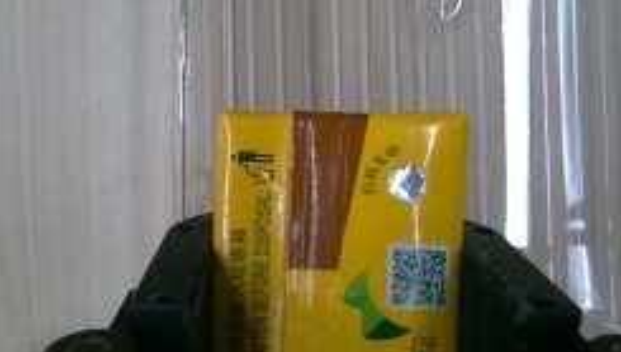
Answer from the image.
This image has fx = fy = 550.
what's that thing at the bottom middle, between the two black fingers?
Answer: it's a yellow package with a brown stripe and a qr code on it.
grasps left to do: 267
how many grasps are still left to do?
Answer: 267 grasps
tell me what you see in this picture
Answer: a black gripper is holding a yellow package with printing on it, in front of some clear ribbed plastic on a pale surface.
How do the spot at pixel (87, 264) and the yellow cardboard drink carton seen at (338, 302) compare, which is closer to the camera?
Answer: the yellow cardboard drink carton seen at (338, 302)
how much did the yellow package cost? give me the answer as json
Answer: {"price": null, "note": "can't tell the price from the photo"}
